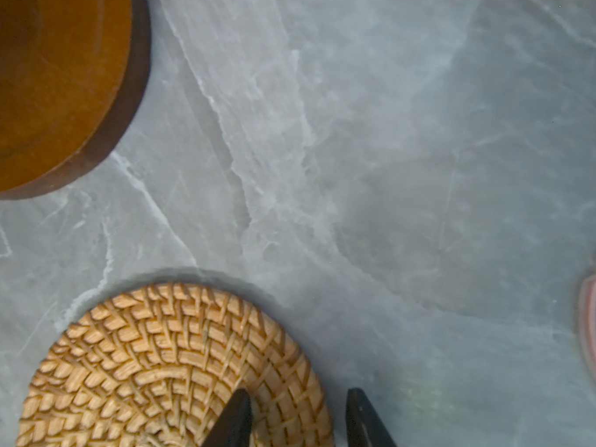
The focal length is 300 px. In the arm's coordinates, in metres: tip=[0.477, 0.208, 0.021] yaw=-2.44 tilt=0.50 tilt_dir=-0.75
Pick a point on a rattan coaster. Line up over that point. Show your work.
Rattan coaster: pixel (160, 390)
Going straight down, the gripper lands at: (301, 404)
Offset right in the picture ≈ -0.047 m
Offset up in the picture ≈ 0.002 m
Picture right, in the arm's axes = (cos(yaw), sin(yaw)) = (cos(-2.44), sin(-2.44)) = (-0.764, -0.645)
Picture up, in the arm's axes = (-sin(yaw), cos(yaw)) = (0.645, -0.764)
Move = offset right × picture right + offset up × picture up = -0.047 × (-0.764, -0.645) + 0.002 × (0.645, -0.764) = (0.037, 0.029) m
Goal = tip + move = (0.477, 0.208) + (0.037, 0.029) = (0.514, 0.237) m
Length of the move = √(0.037² + 0.029²) = 0.047 m
Lined up to begin with (within 0.02 m)? 0.047 ≥ 0.02, so no
